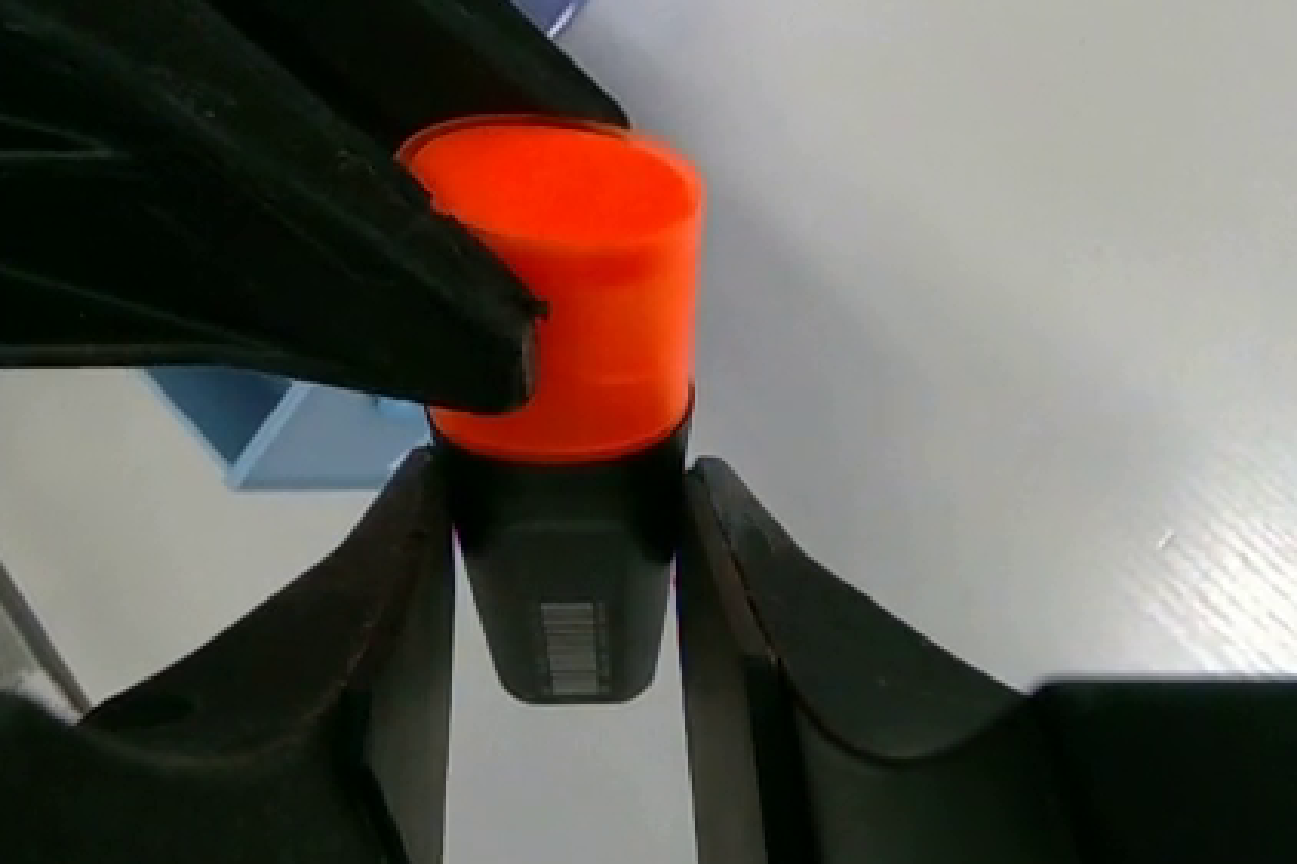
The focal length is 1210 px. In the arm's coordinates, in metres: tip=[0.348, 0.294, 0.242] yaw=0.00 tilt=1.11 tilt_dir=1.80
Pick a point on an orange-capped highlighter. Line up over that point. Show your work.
Orange-capped highlighter: at (560, 481)
Spot straight below the gripper: (571, 480)
Error right in the picture ≈ 0.008 m
Error up in the picture ≈ -0.002 m
Picture right, in the arm's axes = (cos(yaw), sin(yaw)) = (cos(0.00), sin(0.00)) = (1.000, 0.000)
Picture up, in the arm's axes = (-sin(yaw), cos(yaw)) = (0.000, 1.000)
Move = error right × picture right + error up × picture up = 0.008 × (1.000, 0.000) + (-0.002) × (0.000, 1.000) = (0.008, -0.002) m
New position = tip + move = (0.348, 0.294) + (0.008, -0.002) = (0.356, 0.292) m
Distance to move = √(0.008² + (-0.002)²) = 0.008 m
Already lined up (within 0.02 m)? 0.008 < 0.02, so yes
